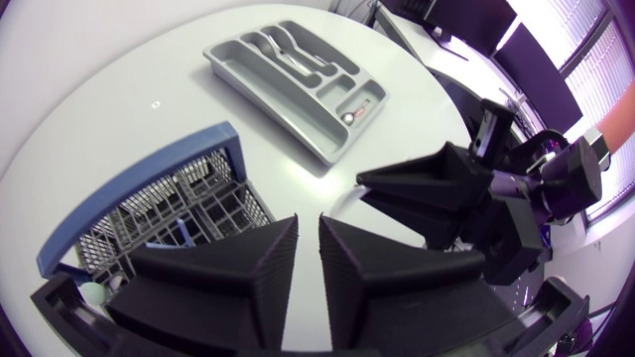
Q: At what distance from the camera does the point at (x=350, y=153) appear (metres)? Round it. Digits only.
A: 0.44
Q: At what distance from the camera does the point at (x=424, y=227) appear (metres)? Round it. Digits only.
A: 0.14
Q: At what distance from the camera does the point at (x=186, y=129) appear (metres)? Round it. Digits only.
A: 0.36
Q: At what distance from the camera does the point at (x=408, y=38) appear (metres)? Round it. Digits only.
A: 0.87
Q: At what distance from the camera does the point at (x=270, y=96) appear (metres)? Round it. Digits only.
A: 0.45
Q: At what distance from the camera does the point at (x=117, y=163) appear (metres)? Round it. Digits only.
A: 0.30
